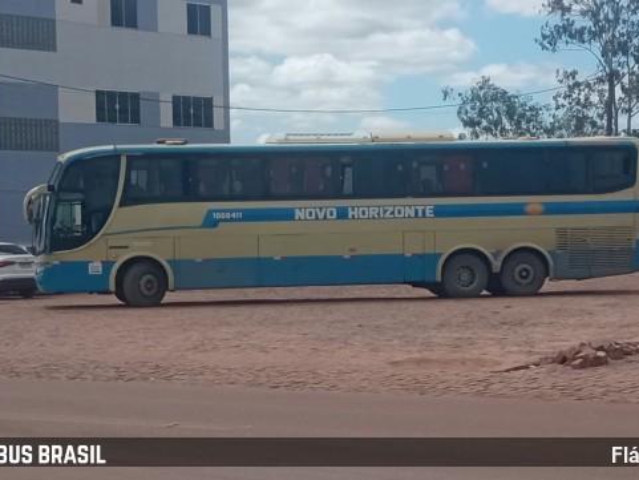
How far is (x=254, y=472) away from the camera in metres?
8.84

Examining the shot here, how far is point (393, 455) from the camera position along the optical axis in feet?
31.0

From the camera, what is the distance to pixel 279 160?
26383 millimetres

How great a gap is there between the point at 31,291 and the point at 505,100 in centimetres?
3725

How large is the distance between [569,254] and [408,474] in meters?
18.8

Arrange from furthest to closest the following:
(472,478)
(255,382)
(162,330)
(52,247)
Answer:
1. (52,247)
2. (162,330)
3. (255,382)
4. (472,478)

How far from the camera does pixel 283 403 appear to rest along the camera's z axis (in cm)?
1236

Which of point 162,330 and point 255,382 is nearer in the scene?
point 255,382

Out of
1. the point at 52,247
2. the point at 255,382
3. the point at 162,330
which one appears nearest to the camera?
the point at 255,382

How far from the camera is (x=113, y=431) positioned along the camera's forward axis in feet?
34.9

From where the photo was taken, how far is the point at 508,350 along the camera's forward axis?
16.4 metres

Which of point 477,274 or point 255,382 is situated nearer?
point 255,382

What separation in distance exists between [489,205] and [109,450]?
59.2 feet

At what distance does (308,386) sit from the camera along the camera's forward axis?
13.8 m

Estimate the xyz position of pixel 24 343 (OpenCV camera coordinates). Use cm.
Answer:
(-473, 166, 1901)

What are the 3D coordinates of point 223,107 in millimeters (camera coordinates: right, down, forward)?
(-4388, -6095, 54351)

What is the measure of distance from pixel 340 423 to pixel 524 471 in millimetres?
2549

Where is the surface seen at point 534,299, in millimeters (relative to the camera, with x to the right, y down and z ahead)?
(4687, 1302, 25743)

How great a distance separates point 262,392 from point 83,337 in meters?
7.37

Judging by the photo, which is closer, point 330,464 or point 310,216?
point 330,464

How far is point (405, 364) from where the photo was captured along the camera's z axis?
15288 millimetres

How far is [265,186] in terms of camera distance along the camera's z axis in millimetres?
26277

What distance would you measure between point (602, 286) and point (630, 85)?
28445 mm
